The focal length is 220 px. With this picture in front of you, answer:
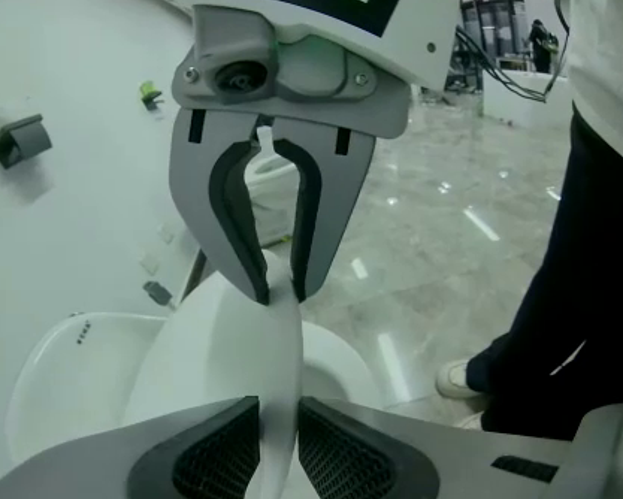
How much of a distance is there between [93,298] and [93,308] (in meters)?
0.04

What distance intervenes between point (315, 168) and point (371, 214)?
4.136 feet

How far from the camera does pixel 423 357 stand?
64.2cm

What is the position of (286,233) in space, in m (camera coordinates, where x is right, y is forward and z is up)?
(-0.148, 1.343, 0.095)

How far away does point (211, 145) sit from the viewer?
0.10 m

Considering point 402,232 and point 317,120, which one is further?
point 402,232

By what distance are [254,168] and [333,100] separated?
1233 mm

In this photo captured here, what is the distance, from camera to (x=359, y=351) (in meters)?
0.71

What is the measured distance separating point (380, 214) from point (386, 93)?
49.09 inches

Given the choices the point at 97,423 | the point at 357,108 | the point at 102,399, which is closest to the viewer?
the point at 357,108

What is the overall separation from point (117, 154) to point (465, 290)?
1.64 m

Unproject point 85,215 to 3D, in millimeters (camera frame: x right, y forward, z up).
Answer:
(-829, 609, 165)

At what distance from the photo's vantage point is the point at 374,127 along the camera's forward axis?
101 mm

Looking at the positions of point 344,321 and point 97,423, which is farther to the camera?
point 344,321

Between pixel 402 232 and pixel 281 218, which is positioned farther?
pixel 281 218

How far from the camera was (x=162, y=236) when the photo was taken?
1.04m

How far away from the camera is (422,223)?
113.8cm

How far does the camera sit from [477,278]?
804 mm

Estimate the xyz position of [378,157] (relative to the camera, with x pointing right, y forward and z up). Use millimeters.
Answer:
(584, 1931, 794)

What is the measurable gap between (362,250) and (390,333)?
1.503 feet

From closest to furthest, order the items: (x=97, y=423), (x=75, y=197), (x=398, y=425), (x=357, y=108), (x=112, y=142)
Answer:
1. (x=398, y=425)
2. (x=357, y=108)
3. (x=97, y=423)
4. (x=75, y=197)
5. (x=112, y=142)

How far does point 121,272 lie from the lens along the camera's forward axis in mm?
713

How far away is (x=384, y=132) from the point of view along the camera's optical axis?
10.2 centimetres
